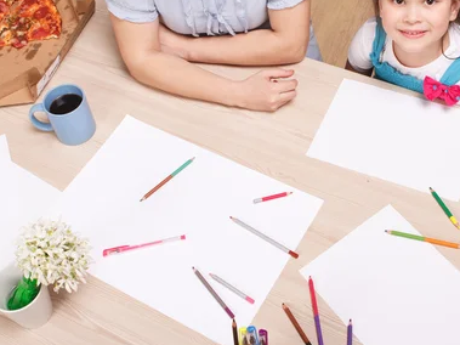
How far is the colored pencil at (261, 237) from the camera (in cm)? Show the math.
Opposite edges: (229, 217), (298, 257)
Actual span across the view ~ 15.4 cm
Apparent span = sqrt((298 - 229)**2 + (257 - 217)**2) = 80 px
Focal length ~ 670 px
Depth = focal length * actual span / apparent span = 670 * 15.4 / 80 = 129.0 cm
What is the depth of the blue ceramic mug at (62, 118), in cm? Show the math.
Opposite edges: (28, 115), (93, 115)
Actual span across the view ~ 13.9 cm
Apparent span = 93 - 28 = 65 px
Depth = focal length * actual span / apparent span = 670 * 13.9 / 65 = 143.3 cm
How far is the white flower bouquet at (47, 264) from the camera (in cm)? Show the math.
Opposite edges: (32, 224), (32, 302)
Actual span across the view ~ 13.5 cm
Apparent span = 302 - 224 = 78 px
Depth = focal length * actual span / apparent span = 670 * 13.5 / 78 = 116.0 cm
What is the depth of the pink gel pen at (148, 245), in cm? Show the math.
Opposite edges: (101, 253), (185, 235)
Actual span across the view ~ 16.7 cm
Apparent span = sqrt((185 - 101)**2 + (253 - 235)**2) = 86 px
Depth = focal length * actual span / apparent span = 670 * 16.7 / 86 = 130.1 cm
